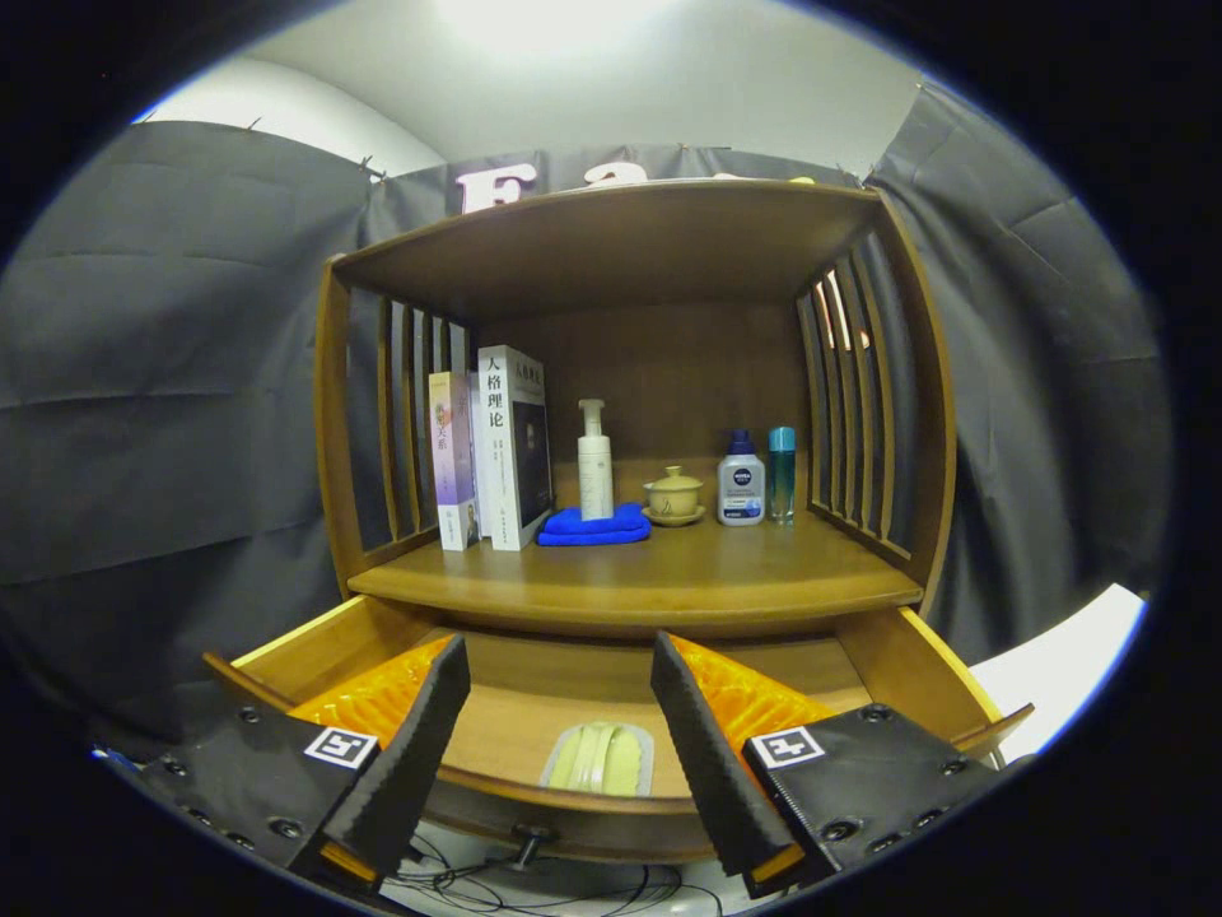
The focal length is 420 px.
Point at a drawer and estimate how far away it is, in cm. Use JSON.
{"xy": [551, 683], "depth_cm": 35.7}
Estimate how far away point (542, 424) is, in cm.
60.6
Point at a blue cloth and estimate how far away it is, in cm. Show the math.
Position in the image: (619, 530)
Opposite edges: (544, 527), (648, 522)
Size in pixels = sqrt((648 - 544)**2 + (527 - 522)**2) = 104 px
Real size ~ 12.6 cm
Distance from the camera = focal length * real size / size in pixels = 420 * 12.6 / 104 = 50.9 cm
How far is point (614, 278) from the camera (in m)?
0.482
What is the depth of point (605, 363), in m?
0.637
